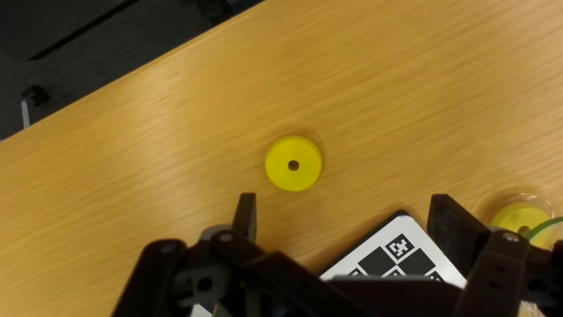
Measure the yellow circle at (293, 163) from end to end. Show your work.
True size ~ 3.6 cm
Opposite edges: (265, 163), (322, 163)
Apparent size = 322 - 265 = 57 px
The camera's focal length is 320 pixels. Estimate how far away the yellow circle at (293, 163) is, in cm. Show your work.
Depth = focal length * true size / apparent size = 320 * 3.6 / 57 = 20.2 cm
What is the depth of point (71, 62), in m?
1.054
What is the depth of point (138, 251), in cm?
24.2
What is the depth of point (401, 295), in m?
0.089
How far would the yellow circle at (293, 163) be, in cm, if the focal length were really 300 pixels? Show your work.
Depth = focal length * true size / apparent size = 300 * 3.6 / 57 = 18.9 cm
